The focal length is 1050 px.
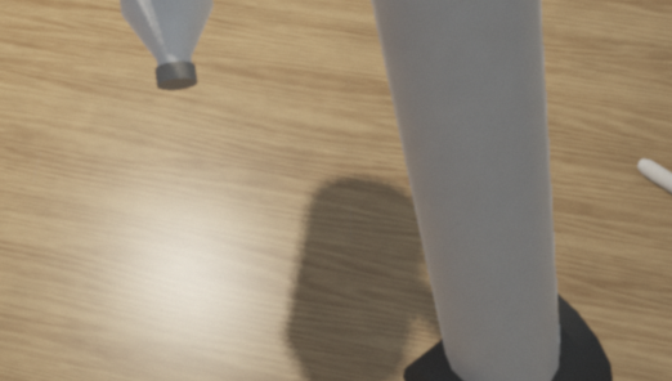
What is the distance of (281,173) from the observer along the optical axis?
0.99m

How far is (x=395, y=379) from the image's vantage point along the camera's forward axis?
854 mm

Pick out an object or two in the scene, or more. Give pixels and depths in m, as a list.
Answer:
- plug (664, 179): 0.916 m

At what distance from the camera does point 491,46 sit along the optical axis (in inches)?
16.78

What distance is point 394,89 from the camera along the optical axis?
0.47m

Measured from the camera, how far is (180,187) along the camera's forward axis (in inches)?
39.24

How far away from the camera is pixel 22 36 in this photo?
1.14 metres

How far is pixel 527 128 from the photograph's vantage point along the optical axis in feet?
1.55

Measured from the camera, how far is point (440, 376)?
0.65 m

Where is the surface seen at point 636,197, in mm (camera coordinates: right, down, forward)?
(269, 6, 924)
